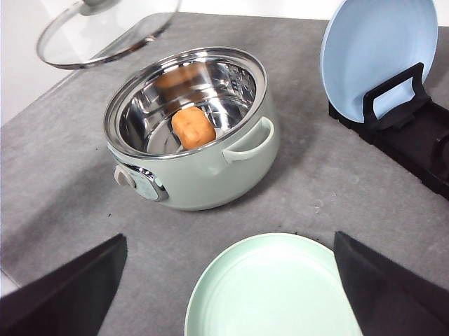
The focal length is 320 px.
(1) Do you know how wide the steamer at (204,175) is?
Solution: About 9.0in, judging by the image.
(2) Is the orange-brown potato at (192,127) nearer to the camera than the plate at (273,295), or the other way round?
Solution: The plate.
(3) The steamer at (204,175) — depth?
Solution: Depth: 15.6in.
